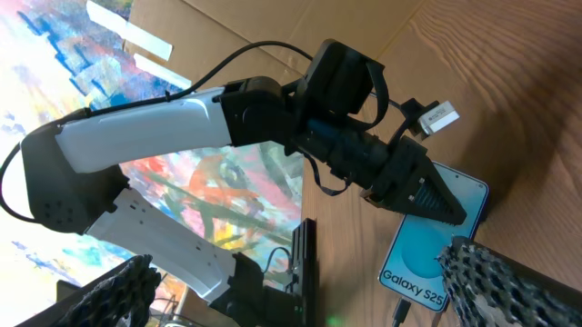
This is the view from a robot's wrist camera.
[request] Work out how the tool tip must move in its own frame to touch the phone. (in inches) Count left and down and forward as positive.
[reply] (-5.0, +6.3, +6.2)
